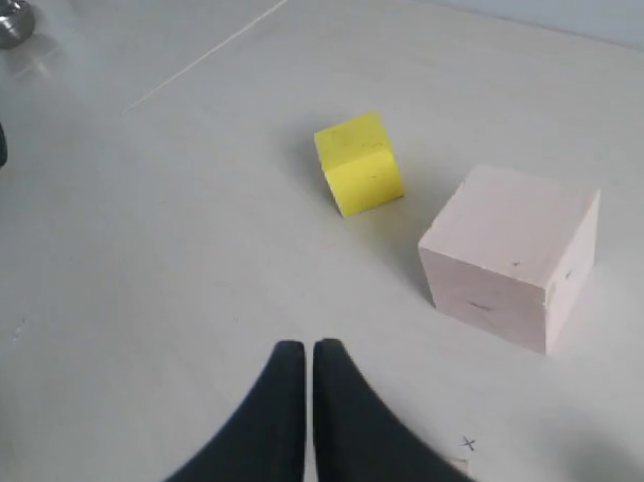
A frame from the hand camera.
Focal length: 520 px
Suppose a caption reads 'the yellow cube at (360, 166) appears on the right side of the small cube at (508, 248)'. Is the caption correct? no
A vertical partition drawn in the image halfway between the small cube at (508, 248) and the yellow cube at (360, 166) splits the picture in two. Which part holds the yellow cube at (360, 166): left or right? left
